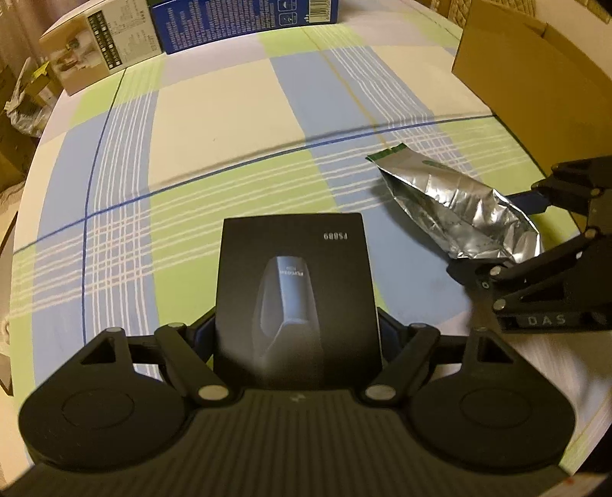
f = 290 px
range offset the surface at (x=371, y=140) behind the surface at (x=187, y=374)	17 centimetres
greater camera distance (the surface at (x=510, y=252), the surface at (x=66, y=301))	the surface at (x=66, y=301)
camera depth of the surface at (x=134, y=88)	30 centimetres
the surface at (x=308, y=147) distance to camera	24 centimetres
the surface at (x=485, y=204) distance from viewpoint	16 centimetres
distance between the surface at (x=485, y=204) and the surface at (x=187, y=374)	19 centimetres
